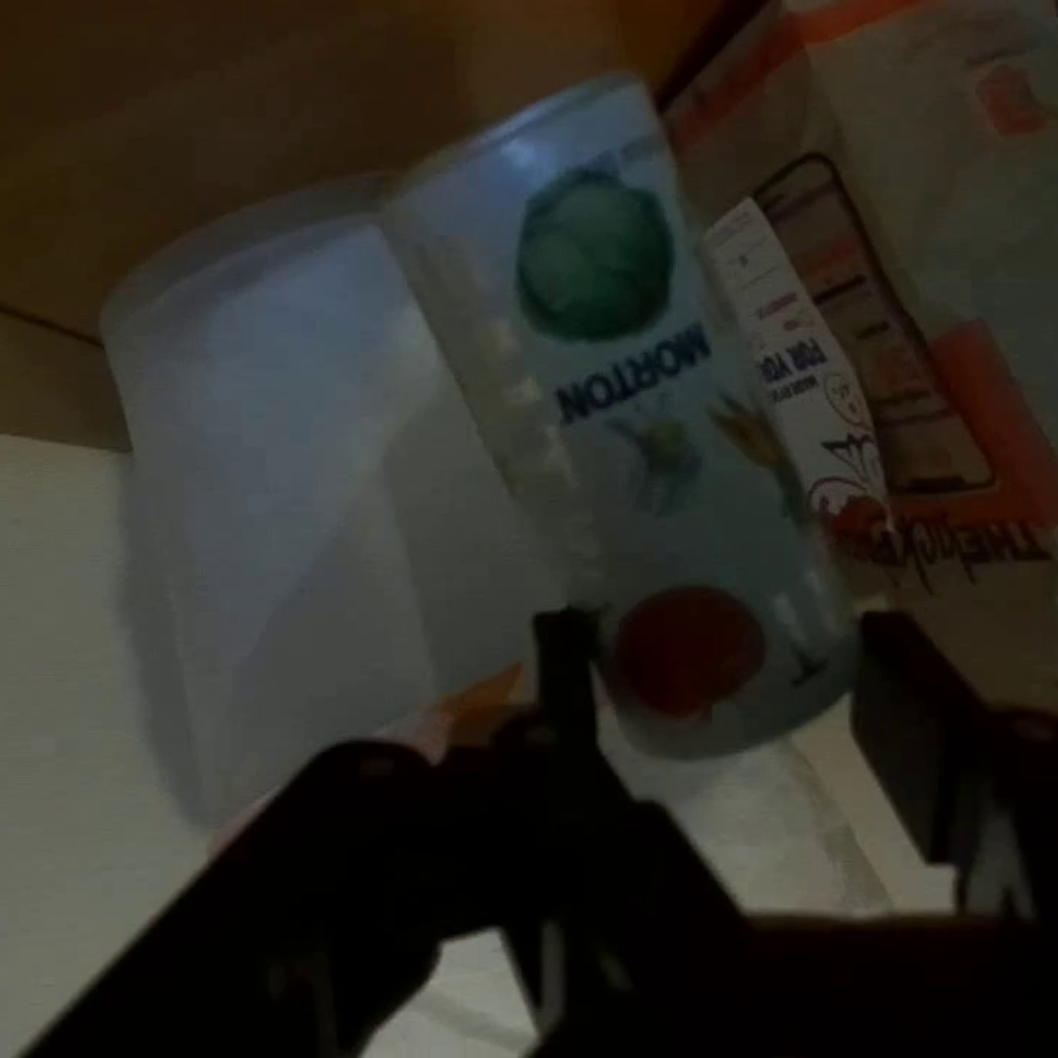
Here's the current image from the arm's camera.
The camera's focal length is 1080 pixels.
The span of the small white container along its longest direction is 92 mm.
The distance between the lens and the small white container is 147 mm.
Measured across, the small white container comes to 39 mm.
